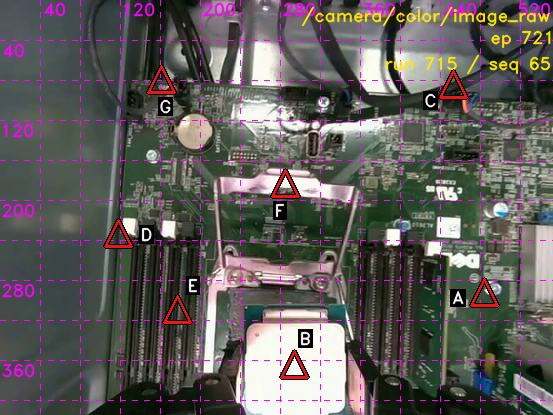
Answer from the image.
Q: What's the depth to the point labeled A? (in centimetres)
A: 19.1
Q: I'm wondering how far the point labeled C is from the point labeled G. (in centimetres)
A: 17.0
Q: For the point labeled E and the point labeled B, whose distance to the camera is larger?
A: point labeled E
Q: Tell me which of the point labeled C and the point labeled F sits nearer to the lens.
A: point labeled F
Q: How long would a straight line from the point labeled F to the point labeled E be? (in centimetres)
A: 9.9
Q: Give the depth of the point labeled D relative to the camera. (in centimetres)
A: 19.1
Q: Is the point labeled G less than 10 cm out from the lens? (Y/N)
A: N.
